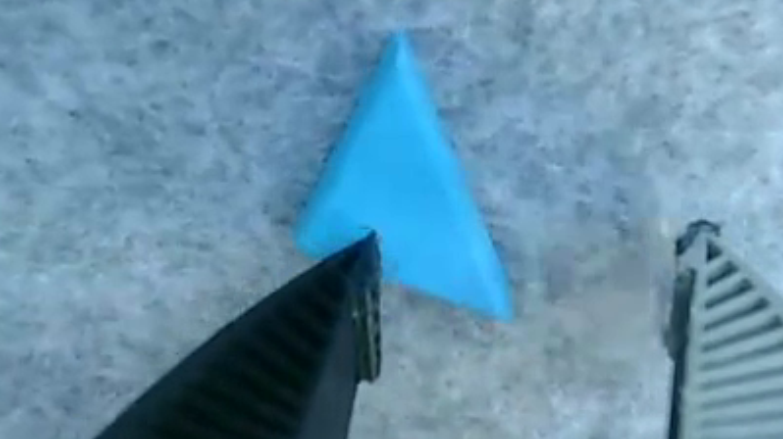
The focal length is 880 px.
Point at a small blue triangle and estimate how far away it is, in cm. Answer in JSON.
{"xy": [401, 183], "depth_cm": 12.0}
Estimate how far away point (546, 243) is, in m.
0.132
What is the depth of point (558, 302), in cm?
13.8
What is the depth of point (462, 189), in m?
0.123
